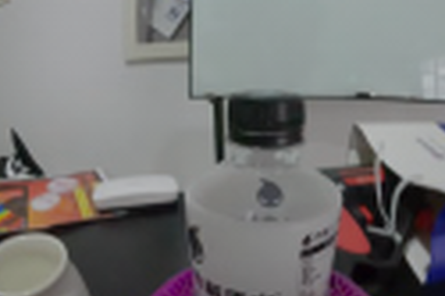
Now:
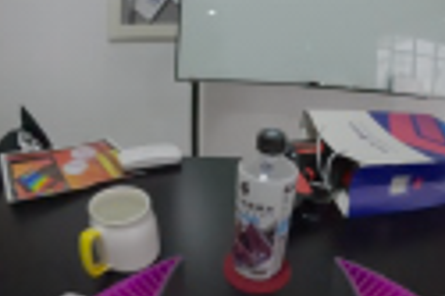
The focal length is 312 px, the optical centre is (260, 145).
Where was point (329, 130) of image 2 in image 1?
[389, 149]
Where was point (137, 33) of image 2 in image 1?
[156, 53]
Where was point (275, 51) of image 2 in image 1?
[312, 57]
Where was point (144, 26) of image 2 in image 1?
[163, 45]
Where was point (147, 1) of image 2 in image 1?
[165, 17]
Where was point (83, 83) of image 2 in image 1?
[100, 111]
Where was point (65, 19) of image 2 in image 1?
[79, 41]
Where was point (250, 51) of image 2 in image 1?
[281, 58]
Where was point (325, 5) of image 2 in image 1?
out of view
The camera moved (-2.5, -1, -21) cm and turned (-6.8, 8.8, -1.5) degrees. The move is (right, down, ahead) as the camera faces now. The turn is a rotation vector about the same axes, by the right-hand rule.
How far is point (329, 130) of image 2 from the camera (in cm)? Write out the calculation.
Same point in image 1: (389, 149)
Lens distortion: too large to triangulate
Estimated depth ~ 66.0 cm
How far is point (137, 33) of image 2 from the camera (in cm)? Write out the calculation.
Same point in image 1: (156, 53)
Lens distortion: too large to triangulate
Estimated depth ~ 119.1 cm
